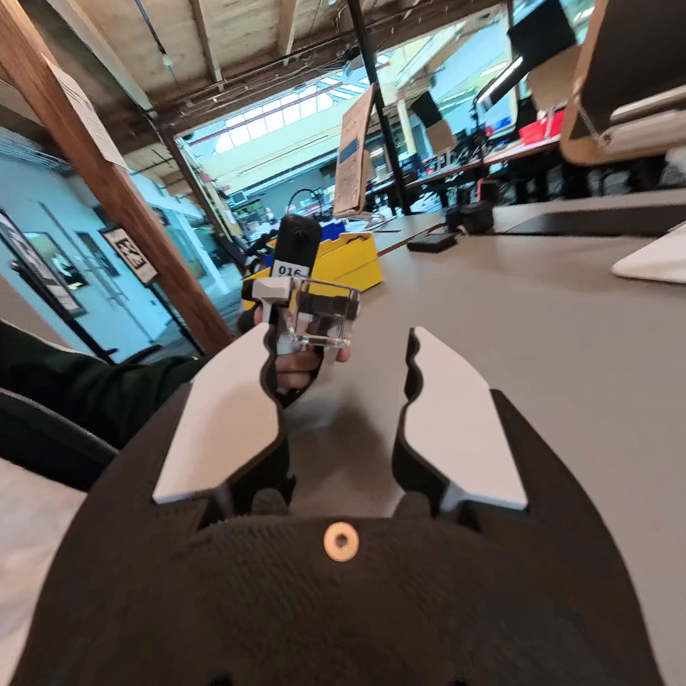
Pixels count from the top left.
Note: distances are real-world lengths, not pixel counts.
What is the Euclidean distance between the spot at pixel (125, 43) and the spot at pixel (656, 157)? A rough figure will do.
5.3 meters
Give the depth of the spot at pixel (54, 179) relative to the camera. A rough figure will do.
4.2 meters
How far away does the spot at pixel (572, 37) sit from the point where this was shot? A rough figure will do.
1.3 meters
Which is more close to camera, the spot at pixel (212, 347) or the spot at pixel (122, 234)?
The spot at pixel (122, 234)
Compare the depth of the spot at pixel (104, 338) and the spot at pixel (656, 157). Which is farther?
The spot at pixel (104, 338)
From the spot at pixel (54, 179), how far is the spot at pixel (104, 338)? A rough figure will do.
2.6 meters
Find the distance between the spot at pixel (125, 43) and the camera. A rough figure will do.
3.5 meters
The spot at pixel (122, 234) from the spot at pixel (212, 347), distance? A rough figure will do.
0.8 meters
